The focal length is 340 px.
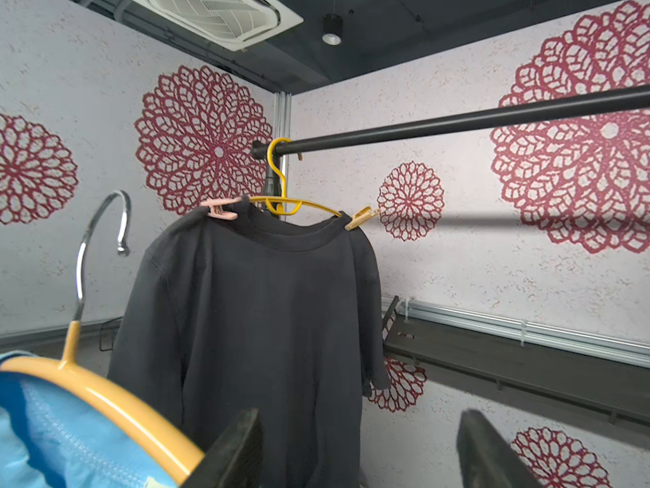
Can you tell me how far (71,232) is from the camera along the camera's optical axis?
677 millimetres

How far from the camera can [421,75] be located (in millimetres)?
720

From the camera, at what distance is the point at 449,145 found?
0.685m

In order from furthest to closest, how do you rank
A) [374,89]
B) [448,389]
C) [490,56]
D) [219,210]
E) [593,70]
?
[374,89], [448,389], [490,56], [593,70], [219,210]

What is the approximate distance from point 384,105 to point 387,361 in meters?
0.570

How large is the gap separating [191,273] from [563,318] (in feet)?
2.008

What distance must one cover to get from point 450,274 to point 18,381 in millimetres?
645

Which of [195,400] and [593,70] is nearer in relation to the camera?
[195,400]

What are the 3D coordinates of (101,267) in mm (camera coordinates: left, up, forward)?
(431, -42, 714)

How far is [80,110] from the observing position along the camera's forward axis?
2.212 feet

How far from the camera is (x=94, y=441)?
20.9 cm

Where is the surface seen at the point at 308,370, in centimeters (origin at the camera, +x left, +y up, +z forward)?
(2.4, -19.9, 58.2)

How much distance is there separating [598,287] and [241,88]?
91.3cm

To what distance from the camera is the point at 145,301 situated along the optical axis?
1.352ft

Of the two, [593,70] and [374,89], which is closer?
[593,70]

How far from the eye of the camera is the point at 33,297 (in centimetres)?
64.5

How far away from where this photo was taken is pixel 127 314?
1.345 feet

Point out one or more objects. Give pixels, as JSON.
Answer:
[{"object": "hanger", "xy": [118, 403]}, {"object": "polished metal hook", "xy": [80, 273]}]
